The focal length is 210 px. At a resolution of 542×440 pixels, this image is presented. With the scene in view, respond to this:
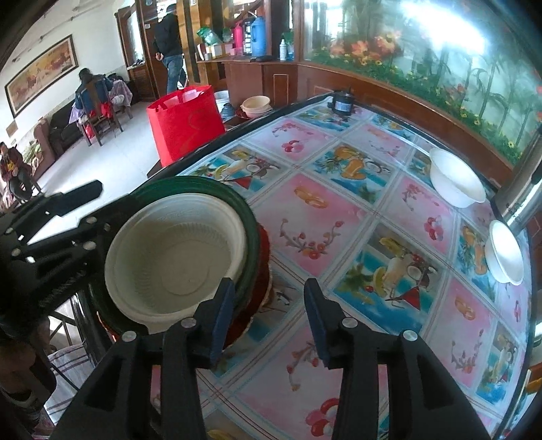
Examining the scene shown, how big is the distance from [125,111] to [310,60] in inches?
130.57

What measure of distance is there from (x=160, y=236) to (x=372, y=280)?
24.1cm

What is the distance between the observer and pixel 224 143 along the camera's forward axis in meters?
0.385

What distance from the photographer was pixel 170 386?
43 millimetres

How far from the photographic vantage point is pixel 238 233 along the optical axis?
0.567ft

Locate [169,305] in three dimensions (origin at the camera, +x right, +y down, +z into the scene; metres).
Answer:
(-0.092, 0.071, 0.169)

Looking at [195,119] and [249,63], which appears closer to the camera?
[195,119]

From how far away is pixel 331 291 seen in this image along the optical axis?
0.213 metres

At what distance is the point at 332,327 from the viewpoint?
7.1 cm

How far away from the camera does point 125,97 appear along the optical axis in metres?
2.088

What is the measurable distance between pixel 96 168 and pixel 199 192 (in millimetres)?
2530

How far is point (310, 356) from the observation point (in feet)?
0.568

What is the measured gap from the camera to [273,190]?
0.301 metres

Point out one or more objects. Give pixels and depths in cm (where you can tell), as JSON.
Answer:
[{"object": "dark green plate", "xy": [251, 217], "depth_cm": 18.0}, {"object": "cream bowl", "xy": [176, 257], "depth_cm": 19.8}, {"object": "small dark jar", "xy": [342, 102], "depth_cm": 43.7}, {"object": "fruit-patterned table", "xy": [322, 220], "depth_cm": 26.7}, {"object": "red plate", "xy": [264, 247]}, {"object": "red bag", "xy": [186, 125], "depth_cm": 56.0}]

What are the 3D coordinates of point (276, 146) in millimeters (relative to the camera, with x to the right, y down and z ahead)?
(14, -156, 371)

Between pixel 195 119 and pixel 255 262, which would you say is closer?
pixel 255 262

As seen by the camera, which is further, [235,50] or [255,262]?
[235,50]

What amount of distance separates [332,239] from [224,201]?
0.138m
